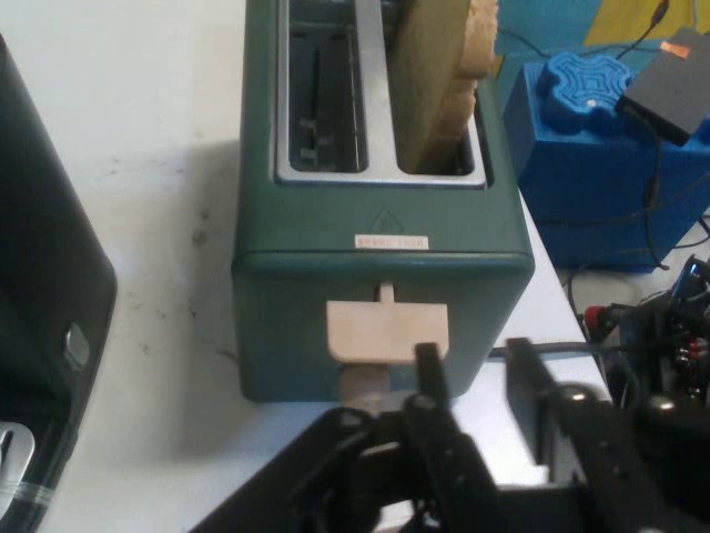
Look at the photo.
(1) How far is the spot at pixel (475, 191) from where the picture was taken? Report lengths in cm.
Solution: 29.8
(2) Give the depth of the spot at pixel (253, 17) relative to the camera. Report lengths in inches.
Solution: 13.8
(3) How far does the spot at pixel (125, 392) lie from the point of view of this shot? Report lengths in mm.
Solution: 389
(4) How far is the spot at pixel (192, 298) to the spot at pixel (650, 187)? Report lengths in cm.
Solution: 79.7
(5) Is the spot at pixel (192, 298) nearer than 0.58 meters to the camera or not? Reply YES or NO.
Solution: YES
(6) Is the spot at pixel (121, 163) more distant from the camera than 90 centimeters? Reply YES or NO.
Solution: NO
